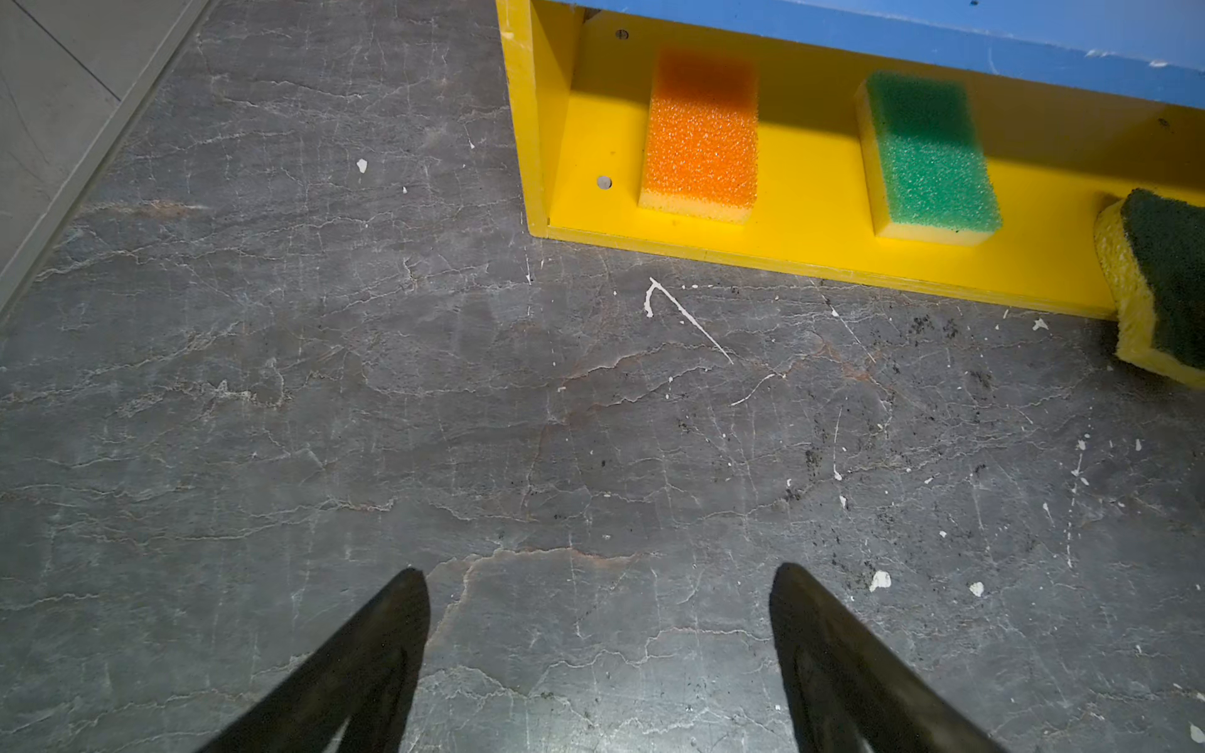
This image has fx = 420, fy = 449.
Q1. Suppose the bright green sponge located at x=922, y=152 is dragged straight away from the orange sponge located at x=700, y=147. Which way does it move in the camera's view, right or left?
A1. right

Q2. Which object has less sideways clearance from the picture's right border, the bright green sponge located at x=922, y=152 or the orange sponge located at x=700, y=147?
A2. the bright green sponge

